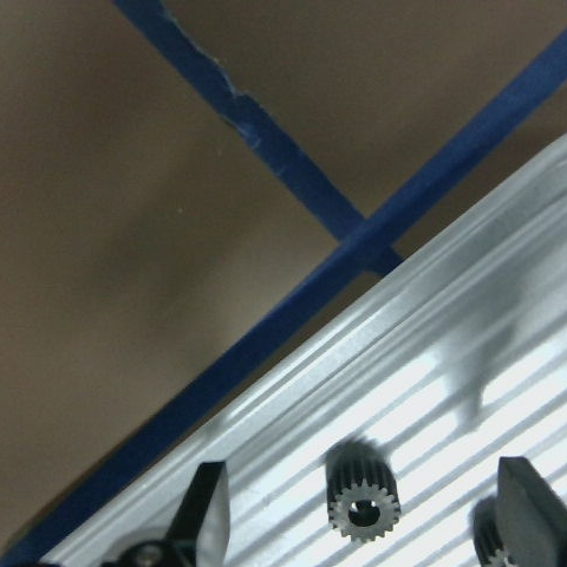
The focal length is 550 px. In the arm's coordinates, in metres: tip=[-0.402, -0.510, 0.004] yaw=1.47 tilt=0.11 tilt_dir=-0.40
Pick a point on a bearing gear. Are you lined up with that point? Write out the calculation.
Bearing gear: at (362, 502)
Where the gripper would land: (361, 484)
Gap right in the image ≈ 0.000 m
Gap up in the image ≈ -0.007 m
Image right, in the arm's axes = (cos(yaw), sin(yaw)) = (cos(1.47), sin(1.47)) = (0.101, 0.995)
Image up, in the arm's axes = (-sin(yaw), cos(yaw)) = (-0.995, 0.101)
Move = gap right × image right + gap up × image up = 0.000 × (0.101, 0.995) + (-0.007) × (-0.995, 0.101) = (0.007, -0.001) m
Target = tip + move = (-0.402, -0.510) + (0.007, -0.001) = (-0.395, -0.511) m
Length of the move = √(0.007² + (-0.001)²) = 0.007 m
Lined up (within 0.02 m)? 0.007 < 0.02, so yes
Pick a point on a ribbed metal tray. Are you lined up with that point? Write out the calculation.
Ribbed metal tray: at (554, 297)
Where the gripper would land: (361, 484)
Gap right in the image ≈ 0.054 m
Gap up in the image ≈ 0.055 m
Image right, in the arm's axes = (cos(yaw), sin(yaw)) = (cos(1.47), sin(1.47)) = (0.101, 0.995)
Image up, in the arm's axes = (-sin(yaw), cos(yaw)) = (-0.995, 0.101)
Move = gap right × image right + gap up × image up = 0.054 × (0.101, 0.995) + 0.055 × (-0.995, 0.101) = (-0.049, 0.059) m
Target = tip + move = (-0.402, -0.510) + (-0.049, 0.059) = (-0.451, -0.451) m
Length of the move = √((-0.049)² + 0.059²) = 0.077 m
Lined up (within 0.02 m)? 0.077 ≥ 0.02, so no
